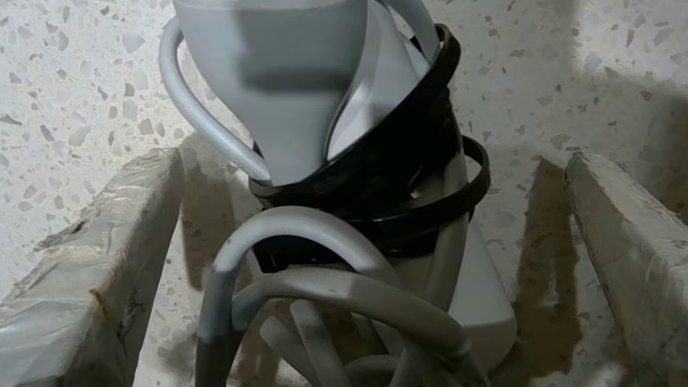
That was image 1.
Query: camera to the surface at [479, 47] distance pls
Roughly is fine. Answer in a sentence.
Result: The depth is 136 millimeters.
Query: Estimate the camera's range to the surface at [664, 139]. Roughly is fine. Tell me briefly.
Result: About 143 millimeters from the camera.
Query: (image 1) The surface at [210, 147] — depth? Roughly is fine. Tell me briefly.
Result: Looks like 143 millimeters.
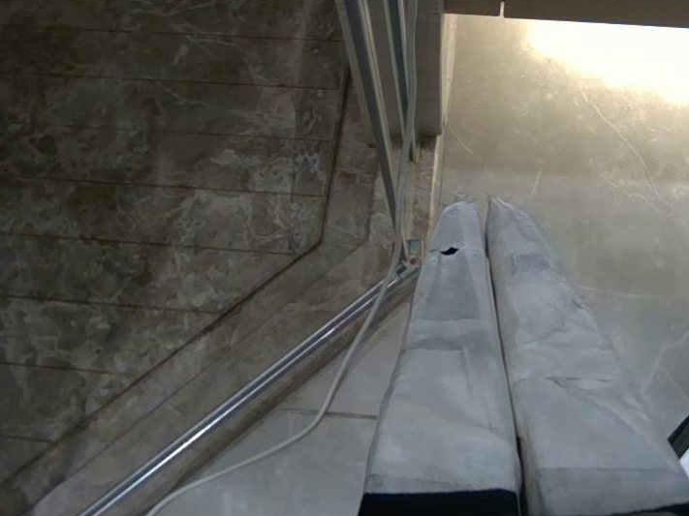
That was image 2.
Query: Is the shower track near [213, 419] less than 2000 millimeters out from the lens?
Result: Yes
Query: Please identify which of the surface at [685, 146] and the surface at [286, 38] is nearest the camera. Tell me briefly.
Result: the surface at [685, 146]
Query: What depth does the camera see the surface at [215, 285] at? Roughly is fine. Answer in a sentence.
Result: The depth is 777 millimeters.
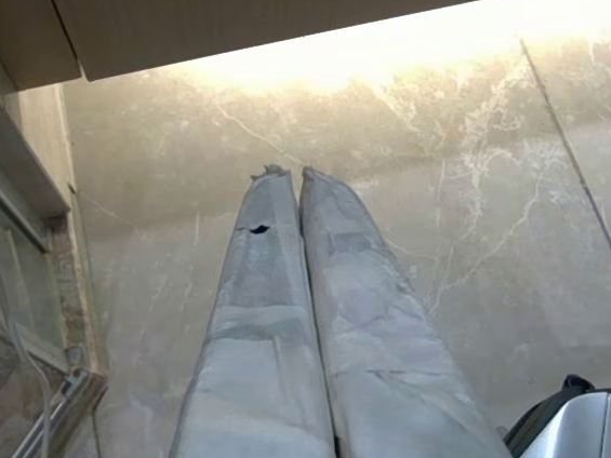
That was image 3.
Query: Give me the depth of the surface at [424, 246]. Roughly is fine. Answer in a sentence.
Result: It's roughly 804 millimeters from the lens.
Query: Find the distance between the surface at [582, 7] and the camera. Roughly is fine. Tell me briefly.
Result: About 934 millimeters.
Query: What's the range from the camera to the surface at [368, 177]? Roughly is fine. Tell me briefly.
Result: Approximately 831 millimeters.
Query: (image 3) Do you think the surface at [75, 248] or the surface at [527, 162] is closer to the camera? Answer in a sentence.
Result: The surface at [75, 248] is nearer the lens.
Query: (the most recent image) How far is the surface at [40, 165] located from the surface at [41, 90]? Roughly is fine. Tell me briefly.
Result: About 119 millimeters.
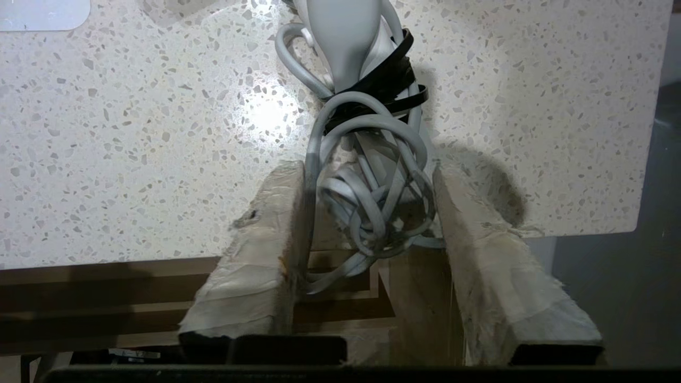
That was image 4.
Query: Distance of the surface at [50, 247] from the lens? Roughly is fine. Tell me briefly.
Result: Approximately 200 millimeters.
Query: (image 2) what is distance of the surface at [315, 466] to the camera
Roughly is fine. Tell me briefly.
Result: Looks like 707 millimeters.
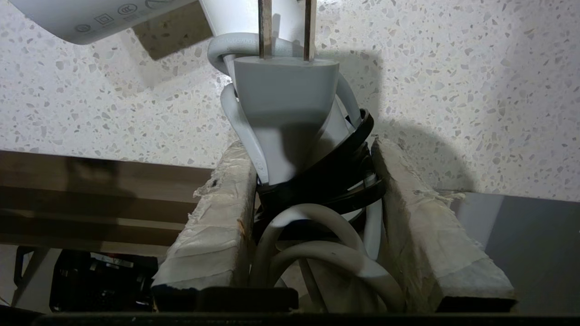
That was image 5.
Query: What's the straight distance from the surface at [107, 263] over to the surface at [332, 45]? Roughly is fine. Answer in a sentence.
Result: I'd say 1016 millimeters.
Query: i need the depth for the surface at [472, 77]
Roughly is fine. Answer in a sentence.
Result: The camera is 191 millimeters from the surface at [472, 77].
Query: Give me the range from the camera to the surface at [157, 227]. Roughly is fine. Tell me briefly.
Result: Approximately 731 millimeters.
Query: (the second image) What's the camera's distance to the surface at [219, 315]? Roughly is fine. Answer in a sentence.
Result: I'd estimate 763 millimeters.
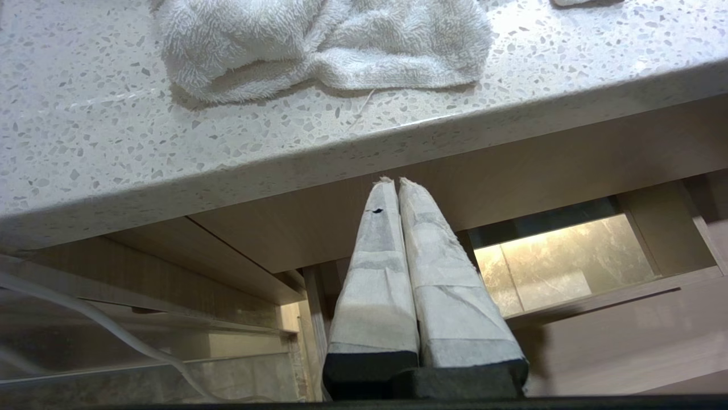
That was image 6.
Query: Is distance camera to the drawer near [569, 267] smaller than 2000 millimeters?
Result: Yes
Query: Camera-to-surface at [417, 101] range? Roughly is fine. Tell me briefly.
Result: About 170 millimeters.
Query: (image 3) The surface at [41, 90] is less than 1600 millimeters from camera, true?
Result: Yes
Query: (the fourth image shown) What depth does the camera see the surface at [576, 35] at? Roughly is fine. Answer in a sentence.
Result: I'd estimate 199 millimeters.
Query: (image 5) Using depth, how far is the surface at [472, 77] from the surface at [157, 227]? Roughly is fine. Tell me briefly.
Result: 734 millimeters
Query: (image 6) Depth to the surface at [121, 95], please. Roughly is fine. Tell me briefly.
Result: Estimated at 176 millimeters.
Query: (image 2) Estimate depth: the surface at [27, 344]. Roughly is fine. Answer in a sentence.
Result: The camera is 783 millimeters from the surface at [27, 344].
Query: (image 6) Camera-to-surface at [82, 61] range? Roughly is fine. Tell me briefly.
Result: 184 millimeters from the camera.
